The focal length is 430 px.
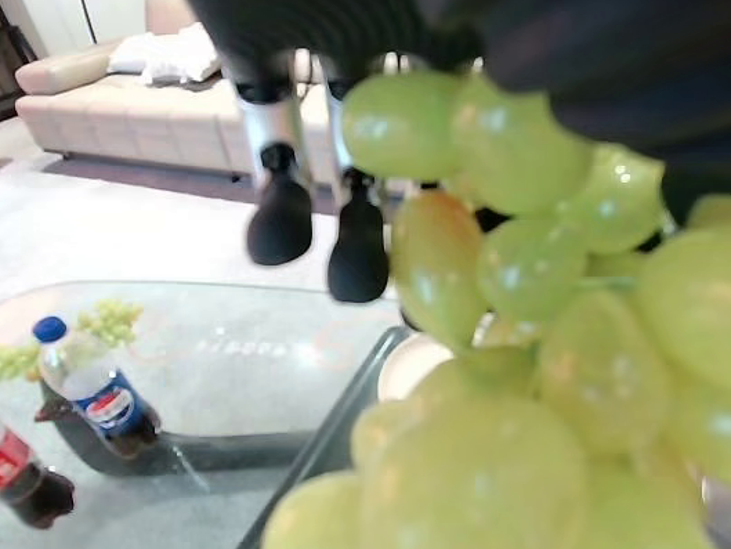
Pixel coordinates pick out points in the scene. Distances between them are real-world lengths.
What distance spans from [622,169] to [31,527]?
2.324 feet

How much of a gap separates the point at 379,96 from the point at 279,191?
0.039 metres

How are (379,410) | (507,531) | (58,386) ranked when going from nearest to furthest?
(507,531) < (379,410) < (58,386)

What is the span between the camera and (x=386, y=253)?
0.332 ft

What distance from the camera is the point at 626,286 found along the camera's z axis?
0.073m

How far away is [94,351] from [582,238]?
1.860ft

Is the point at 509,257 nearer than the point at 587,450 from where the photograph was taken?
No

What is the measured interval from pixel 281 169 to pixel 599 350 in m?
0.085

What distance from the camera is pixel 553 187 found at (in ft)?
0.236

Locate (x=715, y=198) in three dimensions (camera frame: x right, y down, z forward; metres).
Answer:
(0.056, -0.012, 0.065)

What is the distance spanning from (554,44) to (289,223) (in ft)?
0.236

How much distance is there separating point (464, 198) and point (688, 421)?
58 millimetres

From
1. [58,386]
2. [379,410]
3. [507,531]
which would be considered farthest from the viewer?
[58,386]

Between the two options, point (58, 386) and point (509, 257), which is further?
point (58, 386)

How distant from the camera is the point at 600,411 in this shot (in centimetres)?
6.2

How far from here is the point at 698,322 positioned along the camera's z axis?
2.24 inches

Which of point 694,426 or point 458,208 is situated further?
point 458,208

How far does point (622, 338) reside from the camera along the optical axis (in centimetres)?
6.6

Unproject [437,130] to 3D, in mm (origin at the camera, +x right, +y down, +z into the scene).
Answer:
(13, -27, 78)

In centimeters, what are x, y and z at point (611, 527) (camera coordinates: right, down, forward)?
(3.4, 3.5, 5.6)

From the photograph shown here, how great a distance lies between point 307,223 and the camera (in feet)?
0.364

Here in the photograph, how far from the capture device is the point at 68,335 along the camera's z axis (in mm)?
507

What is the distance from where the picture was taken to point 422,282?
92 millimetres
